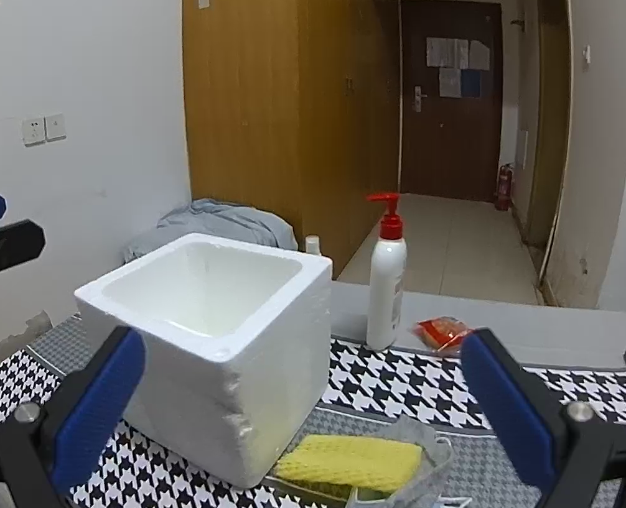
<question>Compute the depth of pixel column 266, row 22 in camera coordinates. Measure in metres. Tell me briefly.</question>
<answer>1.33 m from the camera.</answer>
<question>Quick one: depth of pixel column 209, row 400, in metres? Tell me briefly.</question>
<answer>0.25 m from the camera.</answer>
<question>Figure out whether pixel column 580, row 90 or pixel column 533, row 56 is nearer the camera. Tell me briefly.</question>
<answer>Pixel column 580, row 90 is nearer the lens.</answer>
